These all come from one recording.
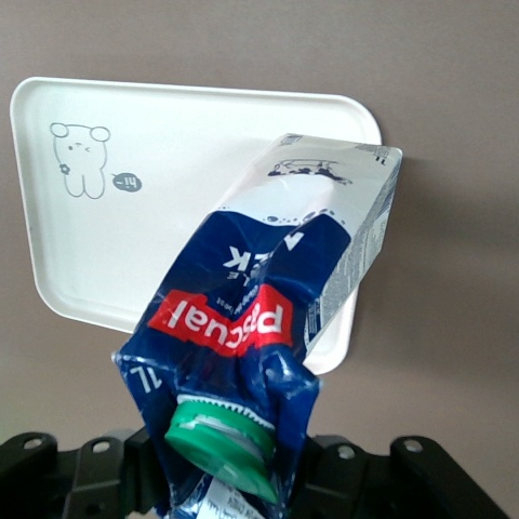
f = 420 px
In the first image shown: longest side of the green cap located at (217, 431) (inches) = 1
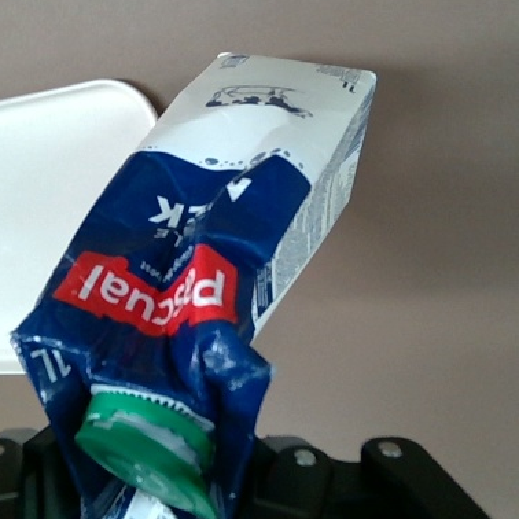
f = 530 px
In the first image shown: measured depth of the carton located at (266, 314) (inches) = 4
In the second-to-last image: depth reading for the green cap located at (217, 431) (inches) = 4
